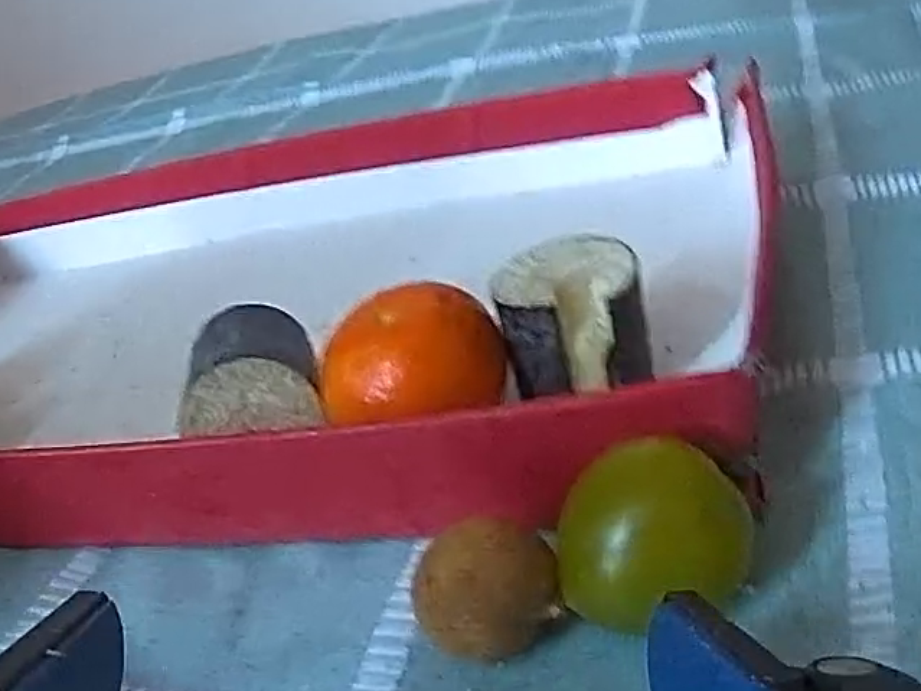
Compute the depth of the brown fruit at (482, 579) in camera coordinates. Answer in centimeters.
about 18.4 cm

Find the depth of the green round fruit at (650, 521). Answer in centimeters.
about 17.3 cm

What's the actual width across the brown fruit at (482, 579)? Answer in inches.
about 1.0 in

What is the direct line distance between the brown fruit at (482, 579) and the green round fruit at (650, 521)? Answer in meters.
about 0.031 m

